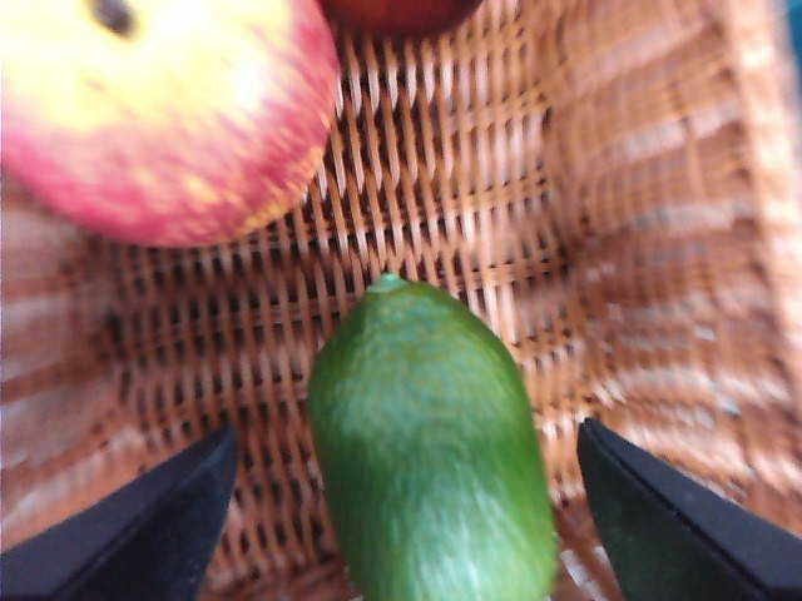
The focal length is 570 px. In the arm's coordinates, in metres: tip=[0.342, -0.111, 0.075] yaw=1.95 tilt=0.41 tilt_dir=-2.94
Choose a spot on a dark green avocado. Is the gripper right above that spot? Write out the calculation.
Dark green avocado: at (432, 451)
Going straight down, the gripper lands at: (415, 437)
Error right in the picture ≈ 0.003 m
Error up in the picture ≈ -0.001 m
Picture right, in the arm's axes = (cos(yaw), sin(yaw)) = (cos(1.95), sin(1.95)) = (-0.370, 0.929)
Picture up, in the arm's axes = (-sin(yaw), cos(yaw)) = (-0.929, -0.370)
Move = error right × picture right + error up × picture up = 0.003 × (-0.370, 0.929) + (-0.001) × (-0.929, -0.370) = (0.000, 0.003) m
New position = tip + move = (0.342, -0.111) + (0.000, 0.003) = (0.342, -0.108) m
Length of the move = √(0.000² + 0.003²) = 0.003 m
Lined up (within 0.02 m)? 0.003 < 0.02, so yes
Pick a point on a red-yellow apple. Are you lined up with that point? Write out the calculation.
Red-yellow apple: at (163, 113)
Going straight down, the gripper lands at: (415, 437)
Error right in the picture ≈ -0.044 m
Error up in the picture ≈ 0.060 m
Picture right, in the arm's axes = (cos(yaw), sin(yaw)) = (cos(1.95), sin(1.95)) = (-0.370, 0.929)
Picture up, in the arm's axes = (-sin(yaw), cos(yaw)) = (-0.929, -0.370)
Move = error right × picture right + error up × picture up = -0.044 × (-0.370, 0.929) + 0.060 × (-0.929, -0.370) = (-0.039, -0.063) m
New position = tip + move = (0.342, -0.111) + (-0.039, -0.063) = (0.303, -0.174) m
Length of the move = √((-0.039)² + (-0.063)²) = 0.074 m
Lined up (within 0.02 m)? 0.074 ≥ 0.02, so no
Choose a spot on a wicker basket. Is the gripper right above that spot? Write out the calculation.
Wicker basket: at (526, 213)
Going straight down, the gripper lands at: (415, 437)
Error right in the picture ≈ 0.037 m
Error up in the picture ≈ 0.057 m
Picture right, in the arm's axes = (cos(yaw), sin(yaw)) = (cos(1.95), sin(1.95)) = (-0.370, 0.929)
Picture up, in the arm's axes = (-sin(yaw), cos(yaw)) = (-0.929, -0.370)
Move = error right × picture right + error up × picture up = 0.037 × (-0.370, 0.929) + 0.057 × (-0.929, -0.370) = (-0.067, 0.013) m
New position = tip + move = (0.342, -0.111) + (-0.067, 0.013) = (0.275, -0.098) m
Length of the move = √((-0.067)² + 0.013²) = 0.068 m
Lined up (within 0.02 m)? 0.068 ≥ 0.02, so no
